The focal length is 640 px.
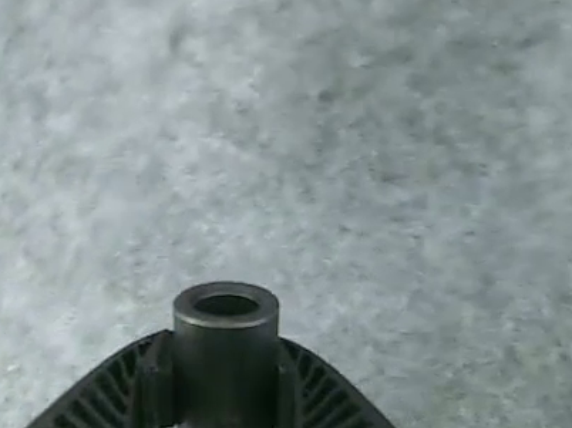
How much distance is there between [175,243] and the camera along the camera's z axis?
21.3cm

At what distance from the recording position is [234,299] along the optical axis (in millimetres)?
131

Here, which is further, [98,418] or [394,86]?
[394,86]

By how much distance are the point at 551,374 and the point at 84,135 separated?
169mm

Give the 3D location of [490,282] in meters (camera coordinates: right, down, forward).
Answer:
(0.063, 0.021, 0.200)

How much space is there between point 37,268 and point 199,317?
0.124m

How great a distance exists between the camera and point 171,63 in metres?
0.214

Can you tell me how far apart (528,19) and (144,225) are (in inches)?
5.37

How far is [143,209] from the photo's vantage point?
215mm

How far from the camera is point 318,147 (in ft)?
0.681

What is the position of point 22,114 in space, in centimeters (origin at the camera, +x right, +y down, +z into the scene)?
(-9.1, -3.4, 22.0)

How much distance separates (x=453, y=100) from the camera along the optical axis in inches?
7.98

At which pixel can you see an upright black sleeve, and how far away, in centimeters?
(224,405), 11.8 centimeters

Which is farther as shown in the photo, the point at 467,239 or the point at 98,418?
the point at 467,239

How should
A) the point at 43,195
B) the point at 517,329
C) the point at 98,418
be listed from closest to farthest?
the point at 98,418, the point at 517,329, the point at 43,195

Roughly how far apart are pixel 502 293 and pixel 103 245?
0.131 meters

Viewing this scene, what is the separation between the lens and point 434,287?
0.664ft

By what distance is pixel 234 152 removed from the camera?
0.692ft
